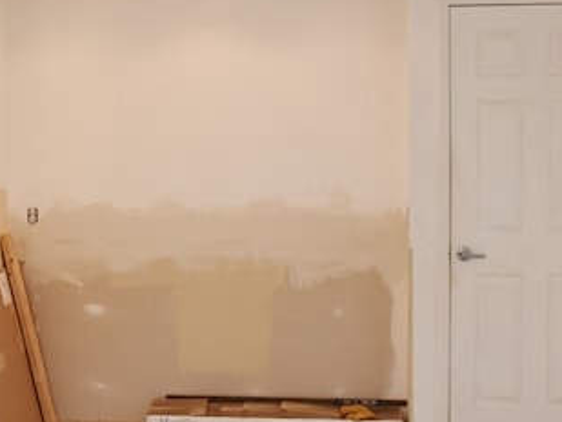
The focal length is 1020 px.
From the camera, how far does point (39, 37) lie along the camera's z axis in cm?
518

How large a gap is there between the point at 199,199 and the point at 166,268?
396 mm

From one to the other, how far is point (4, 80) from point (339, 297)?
2040mm

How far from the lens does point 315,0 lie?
16.7ft

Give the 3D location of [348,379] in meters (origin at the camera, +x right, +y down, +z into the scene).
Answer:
(0.33, 0.85, 5.21)

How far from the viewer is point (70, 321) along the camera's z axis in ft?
17.2

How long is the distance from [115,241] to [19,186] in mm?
587

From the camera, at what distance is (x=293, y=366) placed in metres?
5.22

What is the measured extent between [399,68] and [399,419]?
1.71m

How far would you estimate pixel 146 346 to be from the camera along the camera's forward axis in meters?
5.25

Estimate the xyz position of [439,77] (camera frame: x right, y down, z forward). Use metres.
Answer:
(0.73, -0.62, 4.82)

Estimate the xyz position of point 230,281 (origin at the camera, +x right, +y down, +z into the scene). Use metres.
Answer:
(-0.26, 0.36, 5.21)

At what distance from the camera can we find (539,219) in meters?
4.88

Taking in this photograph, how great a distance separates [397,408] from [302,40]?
1.89m

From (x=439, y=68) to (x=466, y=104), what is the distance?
0.71 ft

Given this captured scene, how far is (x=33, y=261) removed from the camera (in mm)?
5234

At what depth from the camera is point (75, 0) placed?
5.15 metres

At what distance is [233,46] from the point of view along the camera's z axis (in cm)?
512
